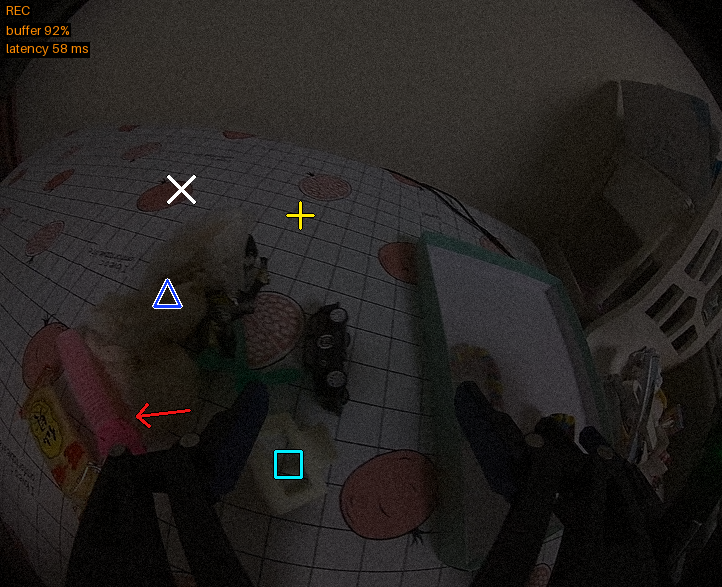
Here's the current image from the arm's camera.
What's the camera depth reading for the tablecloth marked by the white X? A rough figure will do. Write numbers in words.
twenty-five centimetres
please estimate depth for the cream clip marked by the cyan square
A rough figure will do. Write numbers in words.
fourteen centimetres
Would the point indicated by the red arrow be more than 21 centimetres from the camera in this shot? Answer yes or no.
no
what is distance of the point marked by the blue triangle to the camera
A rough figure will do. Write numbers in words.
twelve centimetres
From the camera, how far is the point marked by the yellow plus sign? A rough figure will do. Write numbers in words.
twenty-eight centimetres
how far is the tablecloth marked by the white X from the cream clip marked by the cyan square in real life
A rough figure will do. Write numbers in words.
thirty centimetres
